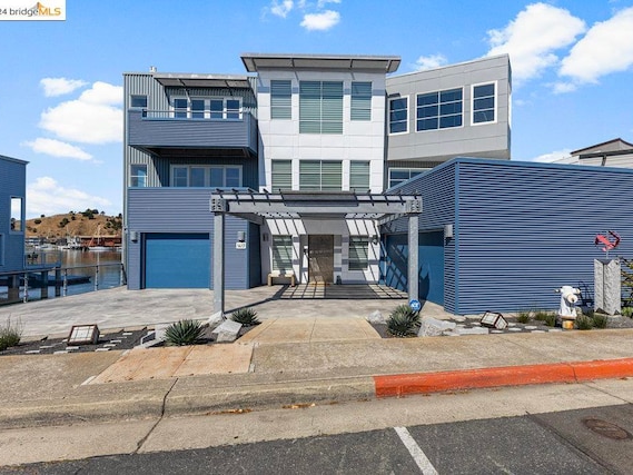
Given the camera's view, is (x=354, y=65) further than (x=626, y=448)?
Yes

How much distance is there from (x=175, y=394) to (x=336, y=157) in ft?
52.1

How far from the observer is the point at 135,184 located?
67.2 feet

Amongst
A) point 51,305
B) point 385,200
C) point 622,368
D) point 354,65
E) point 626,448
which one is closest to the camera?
point 626,448

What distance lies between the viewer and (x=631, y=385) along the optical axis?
17.0 ft

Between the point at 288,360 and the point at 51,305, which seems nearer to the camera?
the point at 288,360

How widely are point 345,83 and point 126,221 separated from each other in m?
13.7

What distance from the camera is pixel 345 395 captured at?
16.0ft

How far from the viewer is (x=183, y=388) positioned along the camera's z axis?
4.87 m

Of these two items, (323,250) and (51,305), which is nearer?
(51,305)

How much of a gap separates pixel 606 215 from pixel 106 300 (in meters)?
17.3

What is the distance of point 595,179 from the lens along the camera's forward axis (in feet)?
36.4

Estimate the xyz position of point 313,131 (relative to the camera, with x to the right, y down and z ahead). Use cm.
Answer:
(-15, -546, 1911)

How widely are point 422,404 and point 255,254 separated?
14142 mm

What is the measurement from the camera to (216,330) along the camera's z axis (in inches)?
309

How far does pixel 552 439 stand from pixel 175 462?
3.79 metres

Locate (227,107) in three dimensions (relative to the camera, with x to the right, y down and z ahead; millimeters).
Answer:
(-4910, -7223, 20702)

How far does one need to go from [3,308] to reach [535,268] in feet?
56.7

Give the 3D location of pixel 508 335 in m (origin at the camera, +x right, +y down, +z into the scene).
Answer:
(3.95, 2.01, 7.44)

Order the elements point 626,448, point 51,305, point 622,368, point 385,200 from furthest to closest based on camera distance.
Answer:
1. point 51,305
2. point 385,200
3. point 622,368
4. point 626,448

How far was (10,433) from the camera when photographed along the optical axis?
169 inches

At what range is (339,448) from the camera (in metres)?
3.71

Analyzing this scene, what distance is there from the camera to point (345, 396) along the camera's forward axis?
487 cm
